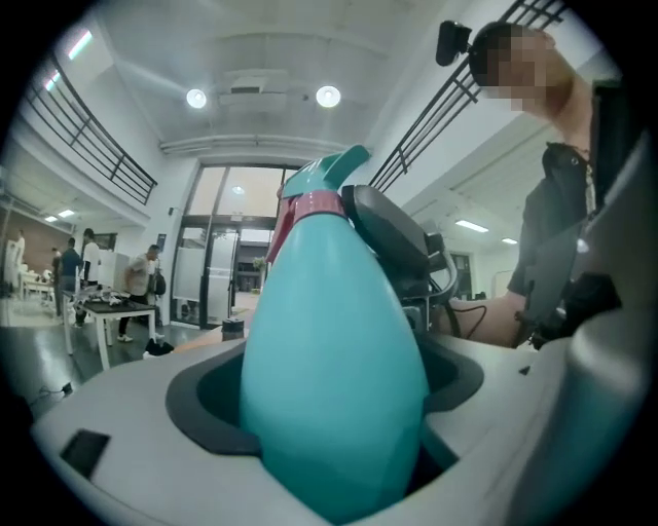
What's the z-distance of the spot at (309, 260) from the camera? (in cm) 6.3 centimetres
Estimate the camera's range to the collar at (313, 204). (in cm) 9.0 centimetres
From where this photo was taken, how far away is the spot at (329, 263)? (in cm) 6.3 centimetres
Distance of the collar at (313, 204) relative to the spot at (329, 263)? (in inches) 1.8 inches
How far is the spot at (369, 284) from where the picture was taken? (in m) 0.060 metres
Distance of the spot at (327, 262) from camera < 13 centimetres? yep
